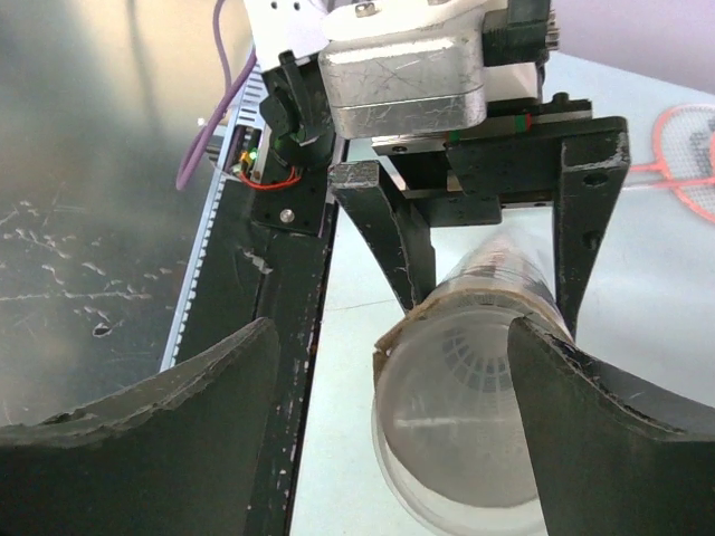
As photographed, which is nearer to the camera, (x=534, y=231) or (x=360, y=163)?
(x=360, y=163)

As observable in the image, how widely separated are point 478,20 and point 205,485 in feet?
0.388

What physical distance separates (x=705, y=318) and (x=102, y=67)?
29.83 inches

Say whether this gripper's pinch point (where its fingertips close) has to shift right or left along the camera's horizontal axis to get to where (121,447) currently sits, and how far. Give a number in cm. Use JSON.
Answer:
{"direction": "left", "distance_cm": 4.3}

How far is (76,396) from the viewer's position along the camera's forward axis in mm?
423

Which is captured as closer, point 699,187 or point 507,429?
point 507,429

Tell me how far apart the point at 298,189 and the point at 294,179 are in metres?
0.011

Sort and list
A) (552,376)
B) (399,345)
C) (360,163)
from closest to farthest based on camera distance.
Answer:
(552,376) → (399,345) → (360,163)

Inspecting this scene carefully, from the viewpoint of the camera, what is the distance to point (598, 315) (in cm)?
53.0

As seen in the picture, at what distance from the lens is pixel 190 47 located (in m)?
0.576

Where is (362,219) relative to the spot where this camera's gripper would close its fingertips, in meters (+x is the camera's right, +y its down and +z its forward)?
(-0.008, -0.038, 0.047)

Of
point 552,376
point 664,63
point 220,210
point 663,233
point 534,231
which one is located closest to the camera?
point 552,376

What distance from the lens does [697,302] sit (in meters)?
0.557

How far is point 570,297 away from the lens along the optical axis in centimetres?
19.6

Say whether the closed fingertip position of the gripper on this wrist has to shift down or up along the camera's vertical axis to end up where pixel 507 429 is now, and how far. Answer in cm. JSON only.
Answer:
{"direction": "down", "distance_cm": 3.3}

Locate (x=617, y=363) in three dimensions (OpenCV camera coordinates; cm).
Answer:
(28.9, 10.6, 51.2)

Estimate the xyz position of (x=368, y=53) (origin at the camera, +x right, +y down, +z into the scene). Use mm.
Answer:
(3, -52, 116)

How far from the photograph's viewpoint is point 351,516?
423 mm

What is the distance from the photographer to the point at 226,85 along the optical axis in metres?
0.563

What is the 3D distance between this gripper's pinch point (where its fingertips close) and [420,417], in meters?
0.031

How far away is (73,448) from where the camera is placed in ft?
0.192

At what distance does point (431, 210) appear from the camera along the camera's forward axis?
0.773ft

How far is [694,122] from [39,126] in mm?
830

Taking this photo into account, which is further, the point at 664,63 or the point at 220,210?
the point at 664,63

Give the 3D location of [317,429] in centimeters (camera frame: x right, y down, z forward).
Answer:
(-3.6, 14.8, 44.5)

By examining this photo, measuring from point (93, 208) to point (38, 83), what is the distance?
0.535ft

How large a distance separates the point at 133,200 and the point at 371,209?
38.3 cm
